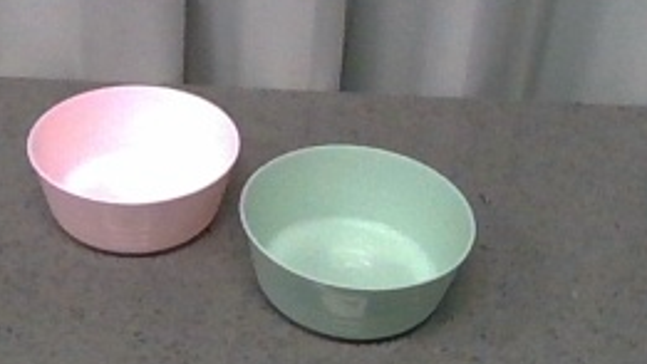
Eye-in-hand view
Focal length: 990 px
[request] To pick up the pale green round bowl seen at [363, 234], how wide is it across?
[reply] 4.5 inches
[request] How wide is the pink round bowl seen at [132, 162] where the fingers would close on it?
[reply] 4.4 inches
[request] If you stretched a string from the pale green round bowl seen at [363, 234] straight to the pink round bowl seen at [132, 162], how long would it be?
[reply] 5.9 inches
